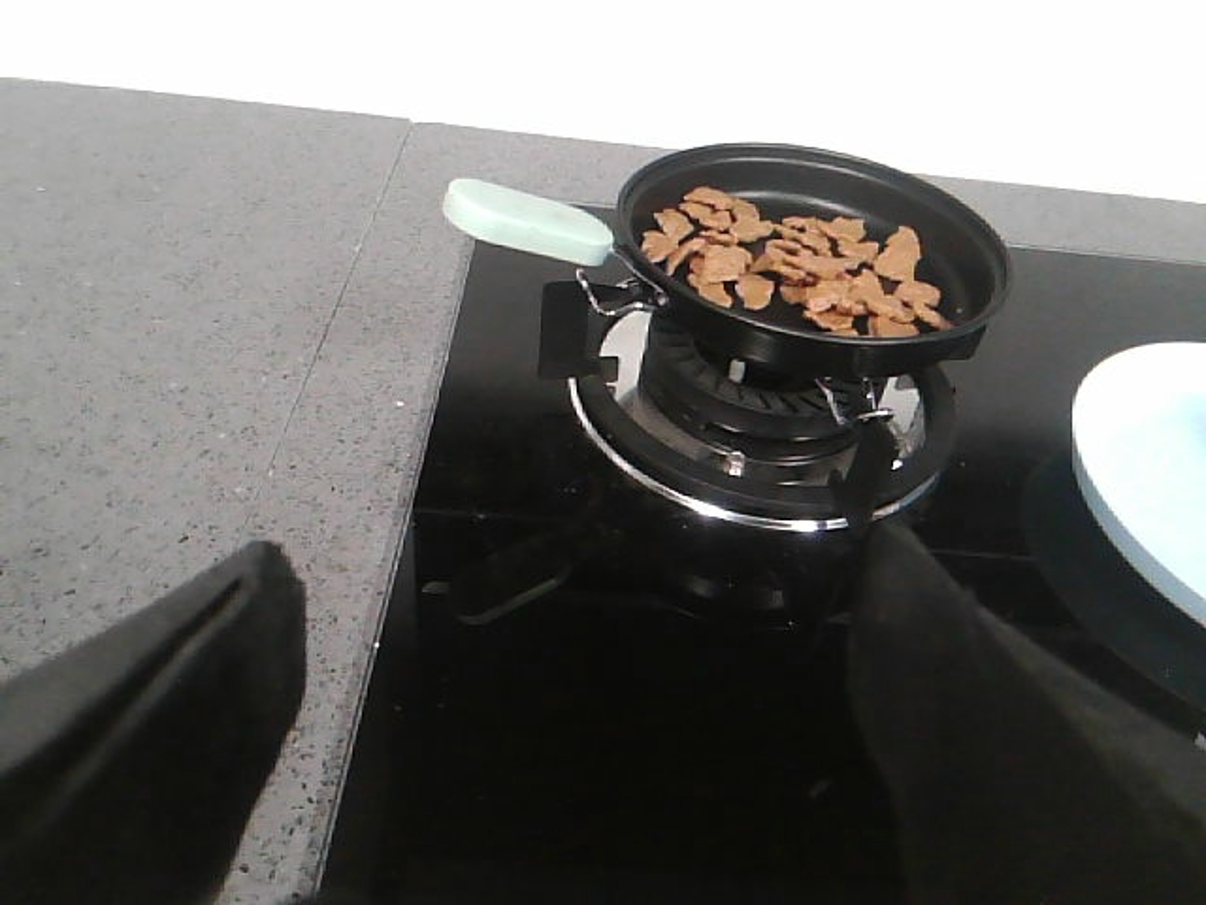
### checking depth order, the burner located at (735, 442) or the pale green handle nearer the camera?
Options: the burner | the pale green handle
the pale green handle

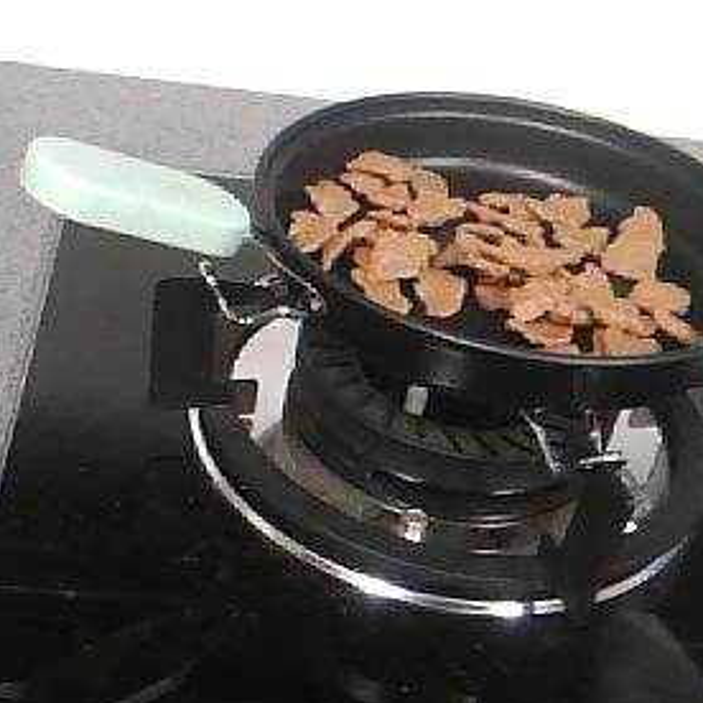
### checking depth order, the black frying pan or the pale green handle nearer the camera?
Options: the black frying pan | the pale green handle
the pale green handle

